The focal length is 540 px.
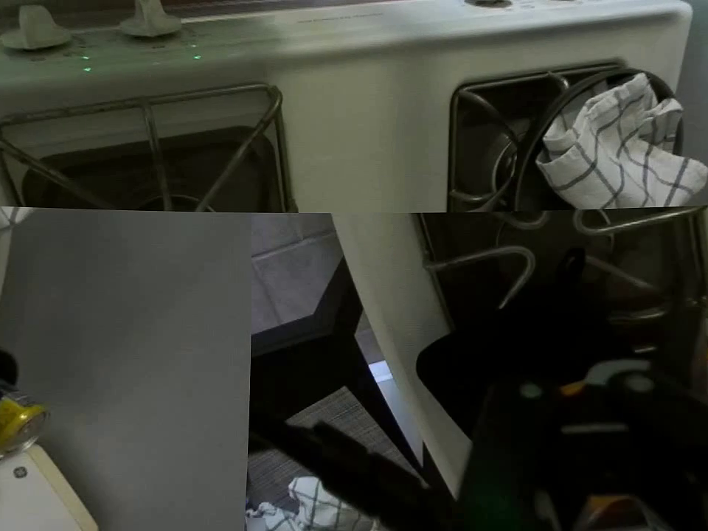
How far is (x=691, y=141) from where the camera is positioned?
0.643 metres

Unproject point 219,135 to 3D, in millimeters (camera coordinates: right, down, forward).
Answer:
(-110, -106, 438)

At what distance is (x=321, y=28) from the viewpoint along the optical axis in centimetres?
48.1

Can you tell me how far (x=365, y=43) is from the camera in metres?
0.458

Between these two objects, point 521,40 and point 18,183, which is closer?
point 18,183

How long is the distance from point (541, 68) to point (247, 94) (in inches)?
11.54

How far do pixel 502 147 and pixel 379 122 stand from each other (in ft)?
0.464

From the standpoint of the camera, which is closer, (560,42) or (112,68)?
(112,68)

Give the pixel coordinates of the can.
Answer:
(13,424)

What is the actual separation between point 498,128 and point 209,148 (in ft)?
0.932

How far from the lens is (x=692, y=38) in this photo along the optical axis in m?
0.604

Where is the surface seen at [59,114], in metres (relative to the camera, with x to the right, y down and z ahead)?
(-0.212, -0.108, 0.383)

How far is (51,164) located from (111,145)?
0.044 m

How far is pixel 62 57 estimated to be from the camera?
0.400 meters

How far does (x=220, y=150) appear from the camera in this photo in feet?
1.456

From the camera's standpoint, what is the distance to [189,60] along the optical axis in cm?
40.8

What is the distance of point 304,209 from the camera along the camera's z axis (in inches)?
19.63
